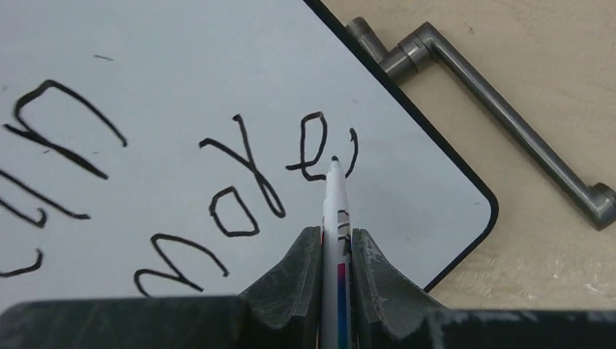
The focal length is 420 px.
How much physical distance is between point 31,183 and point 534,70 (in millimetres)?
321

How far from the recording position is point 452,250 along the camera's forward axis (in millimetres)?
263

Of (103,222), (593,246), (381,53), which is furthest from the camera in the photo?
(381,53)

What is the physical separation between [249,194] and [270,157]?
0.024 m

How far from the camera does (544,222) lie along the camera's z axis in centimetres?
28.0

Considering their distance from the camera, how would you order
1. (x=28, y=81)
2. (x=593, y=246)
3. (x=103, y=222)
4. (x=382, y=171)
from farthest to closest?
1. (x=593, y=246)
2. (x=382, y=171)
3. (x=103, y=222)
4. (x=28, y=81)

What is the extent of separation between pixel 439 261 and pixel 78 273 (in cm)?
20.5

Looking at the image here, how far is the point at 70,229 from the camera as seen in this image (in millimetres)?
211

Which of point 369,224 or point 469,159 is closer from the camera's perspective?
point 369,224

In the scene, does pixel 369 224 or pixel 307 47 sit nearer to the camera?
pixel 307 47

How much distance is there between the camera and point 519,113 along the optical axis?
0.978ft

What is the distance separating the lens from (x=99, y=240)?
0.217m

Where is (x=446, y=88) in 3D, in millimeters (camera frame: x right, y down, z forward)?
(110, -68, 323)

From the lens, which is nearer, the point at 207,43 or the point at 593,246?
the point at 207,43

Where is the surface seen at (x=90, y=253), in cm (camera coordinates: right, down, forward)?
(-10.8, 4.0, 21.9)

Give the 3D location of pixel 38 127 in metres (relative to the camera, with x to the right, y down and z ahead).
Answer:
(-0.112, -0.020, 0.184)

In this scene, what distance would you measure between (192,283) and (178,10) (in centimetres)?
14.7

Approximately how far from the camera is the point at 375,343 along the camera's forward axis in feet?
0.201

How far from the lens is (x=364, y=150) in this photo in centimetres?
22.5

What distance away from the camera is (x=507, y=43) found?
310mm

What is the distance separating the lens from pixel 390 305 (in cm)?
7.9

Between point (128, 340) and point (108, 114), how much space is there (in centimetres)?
17.4

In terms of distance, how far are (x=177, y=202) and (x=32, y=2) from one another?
0.333 feet
